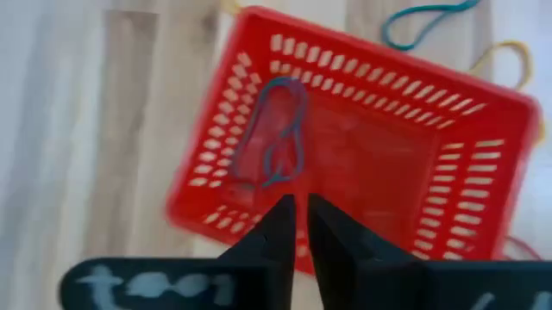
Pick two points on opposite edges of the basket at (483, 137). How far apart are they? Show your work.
Physical size ≈ 15.5 cm
Opposite edges: (203, 112), (512, 216)
Apparent size = √((512 − 203)² + (216 − 112)²) = 326 px
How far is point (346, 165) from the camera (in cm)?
18.7
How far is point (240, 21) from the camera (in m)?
0.134
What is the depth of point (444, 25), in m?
0.198
